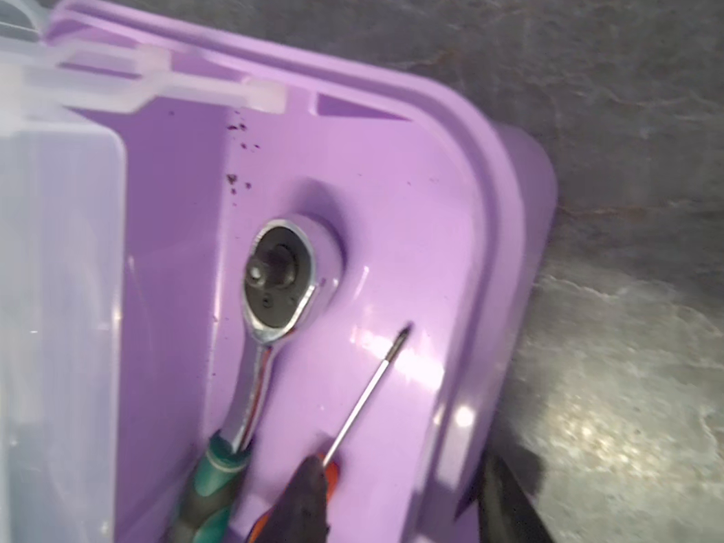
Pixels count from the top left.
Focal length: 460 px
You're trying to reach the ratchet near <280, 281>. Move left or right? left
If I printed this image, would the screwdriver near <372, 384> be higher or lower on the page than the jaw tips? higher
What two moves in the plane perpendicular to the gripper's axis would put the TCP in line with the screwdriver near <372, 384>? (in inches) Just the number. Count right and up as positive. (-0.4, -1.3)
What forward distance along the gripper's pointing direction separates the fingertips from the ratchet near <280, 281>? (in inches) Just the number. 2.5
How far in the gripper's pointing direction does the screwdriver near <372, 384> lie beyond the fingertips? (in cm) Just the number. 6.1
